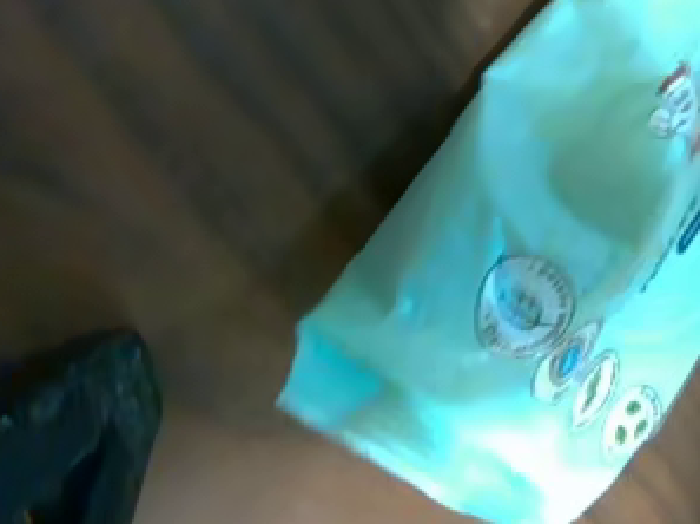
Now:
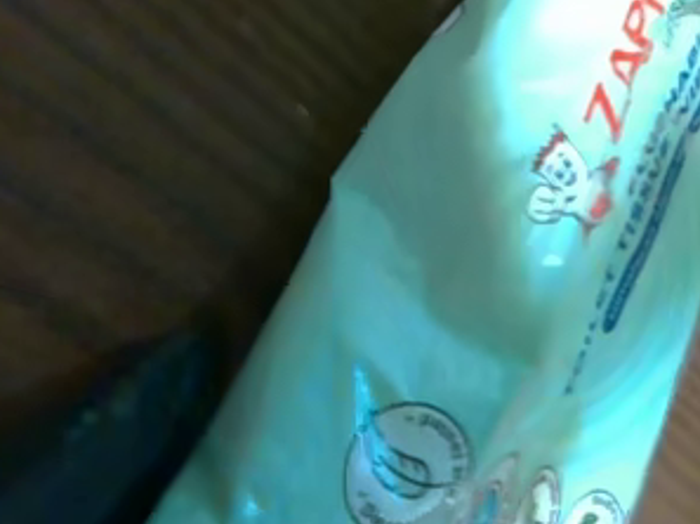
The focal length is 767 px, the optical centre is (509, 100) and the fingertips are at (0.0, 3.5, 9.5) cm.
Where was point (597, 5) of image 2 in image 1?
out of view
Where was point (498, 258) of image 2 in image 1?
[617, 158]
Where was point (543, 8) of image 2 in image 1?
out of view
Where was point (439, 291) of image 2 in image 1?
[564, 175]
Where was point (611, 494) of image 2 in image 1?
[655, 392]
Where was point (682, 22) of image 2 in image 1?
out of view
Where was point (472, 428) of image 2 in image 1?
[577, 286]
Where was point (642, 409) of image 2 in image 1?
[691, 330]
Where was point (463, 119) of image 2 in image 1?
[604, 42]
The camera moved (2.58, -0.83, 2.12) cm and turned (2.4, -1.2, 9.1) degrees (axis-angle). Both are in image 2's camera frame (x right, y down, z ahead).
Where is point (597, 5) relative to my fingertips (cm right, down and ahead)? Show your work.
Match in image 1: out of view, so can't triangulate
Estimated depth ≈ 10.5 cm
Right of the camera = (x - centre x) · depth / focal length = (597 - 509) · 10.5 / 767 = 1.2 cm
Down from the camera = (y - centre y) · depth / focal length = (5 - 100) · 10.5 / 767 = -1.3 cm
Offset = (right, down, depth) - fingertips = (1.2, -1.3, 10.5) - (0.0, 3.5, 9.5) = (1.2, -4.8, 1.0) cm
Between the fingers? no
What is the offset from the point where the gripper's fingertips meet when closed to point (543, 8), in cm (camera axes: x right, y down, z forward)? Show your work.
Match in image 1: out of view, so can't triangulate
Estimated depth ≈ 10.2 cm
Right of the camera = (x - centre x) · depth / focal length = (543 - 509) · 10.2 / 767 = 0.5 cm
Down from the camera = (y - centre y) · depth / focal length = (8 - 100) · 10.2 / 767 = -1.2 cm
Offset = (right, down, depth) - fingertips = (0.5, -1.2, 10.2) - (0.0, 3.5, 9.5) = (0.5, -4.7, 0.7) cm
Between the fingers? no
